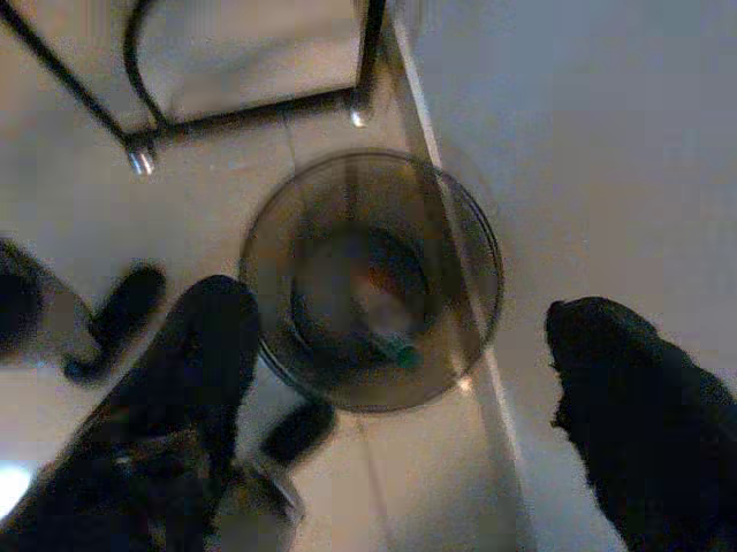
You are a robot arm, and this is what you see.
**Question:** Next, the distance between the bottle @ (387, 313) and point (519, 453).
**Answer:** About 0.261 metres apart.

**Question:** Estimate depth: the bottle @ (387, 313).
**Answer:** I'd say 0.653 metres.

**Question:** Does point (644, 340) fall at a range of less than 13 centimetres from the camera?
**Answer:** Yes.

